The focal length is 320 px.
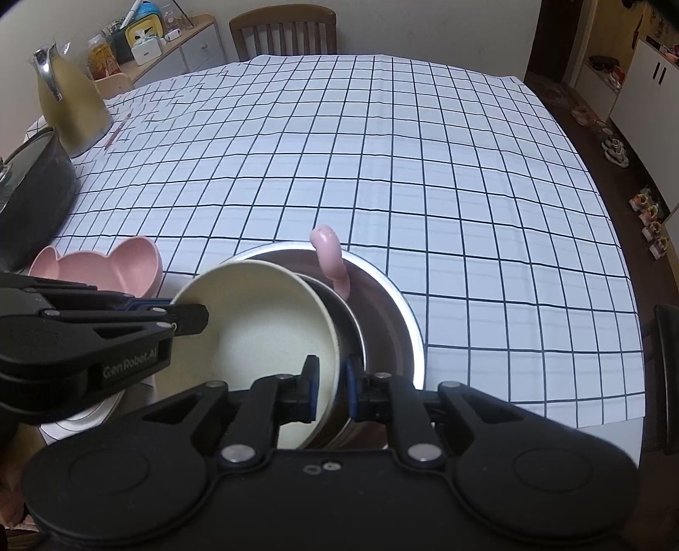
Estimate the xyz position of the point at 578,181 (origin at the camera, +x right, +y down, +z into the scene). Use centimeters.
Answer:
(35.4, -15.5, 33.7)

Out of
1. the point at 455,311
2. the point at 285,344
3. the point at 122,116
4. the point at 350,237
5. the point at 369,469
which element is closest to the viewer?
the point at 369,469

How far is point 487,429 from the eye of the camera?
6.1cm

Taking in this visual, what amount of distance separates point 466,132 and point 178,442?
475 millimetres

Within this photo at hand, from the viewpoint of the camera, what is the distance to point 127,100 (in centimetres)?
55.5

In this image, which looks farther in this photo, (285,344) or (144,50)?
(144,50)

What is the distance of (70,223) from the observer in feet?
1.230

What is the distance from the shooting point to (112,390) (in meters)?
0.087

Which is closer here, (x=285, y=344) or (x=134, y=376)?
(x=134, y=376)

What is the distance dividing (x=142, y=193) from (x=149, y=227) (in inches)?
3.09

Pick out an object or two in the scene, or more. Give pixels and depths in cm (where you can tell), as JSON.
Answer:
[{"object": "shiny handle", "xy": [46, 69]}, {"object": "dark round pot", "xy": [33, 195]}, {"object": "brown wooden chair", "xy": [283, 30], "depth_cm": 92.8}]

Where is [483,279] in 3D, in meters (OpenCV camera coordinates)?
(0.142, -0.008, 0.278)

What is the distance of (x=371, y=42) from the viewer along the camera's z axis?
37.87 inches

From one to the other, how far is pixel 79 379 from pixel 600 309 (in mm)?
405

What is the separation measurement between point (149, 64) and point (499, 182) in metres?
0.991

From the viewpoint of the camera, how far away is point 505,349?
24.4 cm

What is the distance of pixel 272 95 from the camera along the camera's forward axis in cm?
46.9

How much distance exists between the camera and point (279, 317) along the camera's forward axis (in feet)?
0.568
